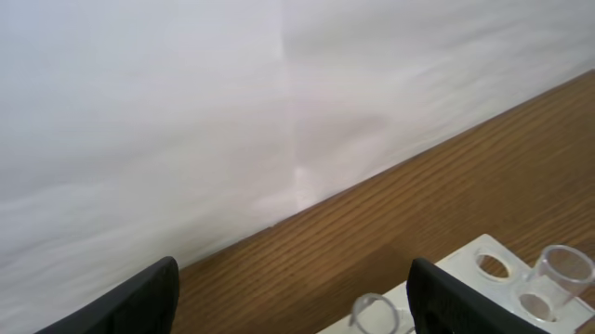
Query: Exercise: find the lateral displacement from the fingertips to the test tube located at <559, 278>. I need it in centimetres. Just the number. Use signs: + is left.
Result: -10.2
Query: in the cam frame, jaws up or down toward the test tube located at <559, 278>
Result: down
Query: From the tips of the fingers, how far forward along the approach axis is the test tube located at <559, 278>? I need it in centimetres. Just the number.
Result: 2.0
